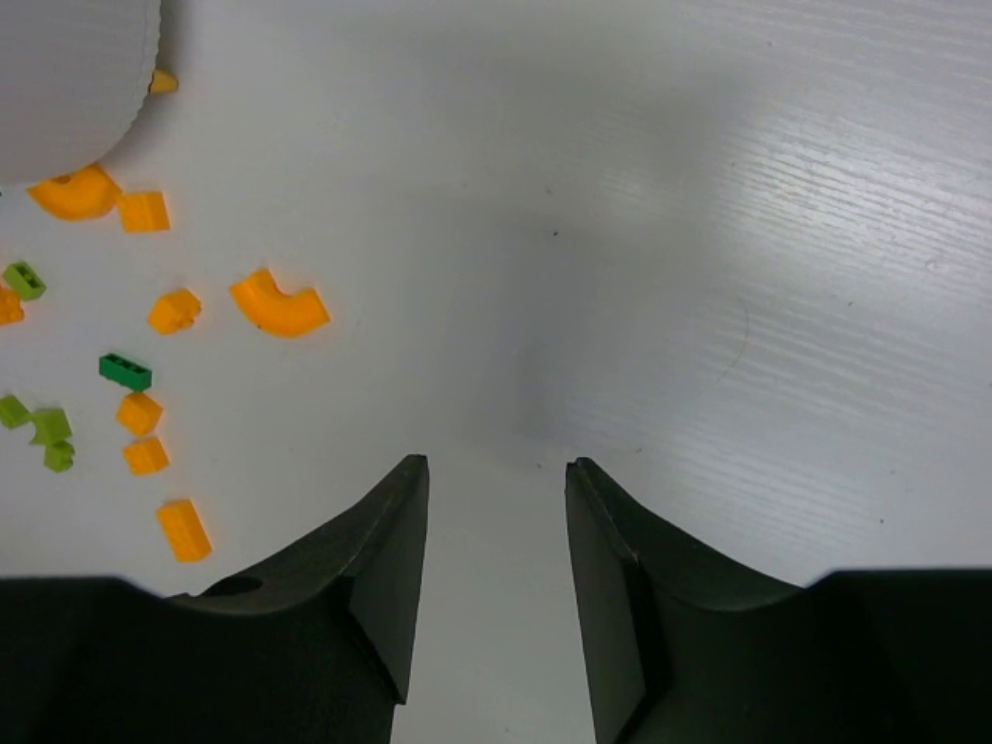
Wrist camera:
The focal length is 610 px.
<question>If the photo is rotated 180 degrees, on which side of the curved lego near (281, 313) does the light green lego near (16, 414) appear, left or right?</question>
<answer>right</answer>
<question>Measured horizontally, which is nearer the left border of the photo: the light green lego near (16, 414) or the curved lego near (281, 313)?</question>
<answer>the light green lego</answer>
